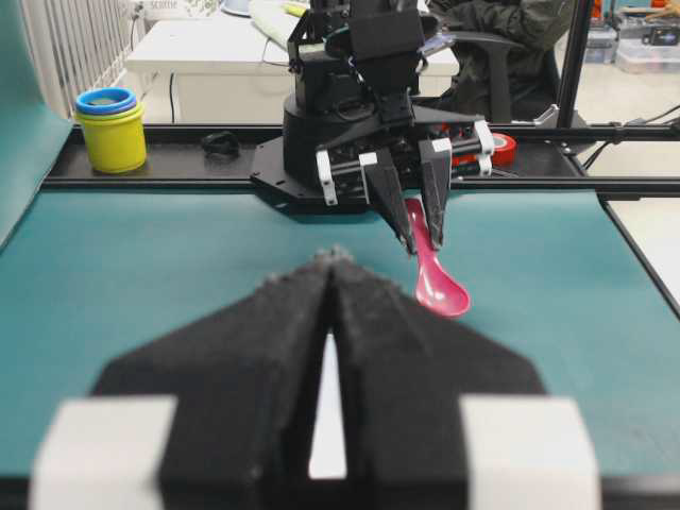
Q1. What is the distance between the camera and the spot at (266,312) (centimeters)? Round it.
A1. 9 centimeters

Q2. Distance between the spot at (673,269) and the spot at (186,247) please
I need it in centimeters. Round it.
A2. 51 centimeters

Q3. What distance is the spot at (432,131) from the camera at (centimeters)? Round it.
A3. 54 centimeters

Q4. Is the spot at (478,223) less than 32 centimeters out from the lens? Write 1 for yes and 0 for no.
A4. 0

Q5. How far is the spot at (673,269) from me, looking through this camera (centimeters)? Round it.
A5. 71 centimeters

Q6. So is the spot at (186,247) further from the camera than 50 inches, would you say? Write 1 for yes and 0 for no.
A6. 0

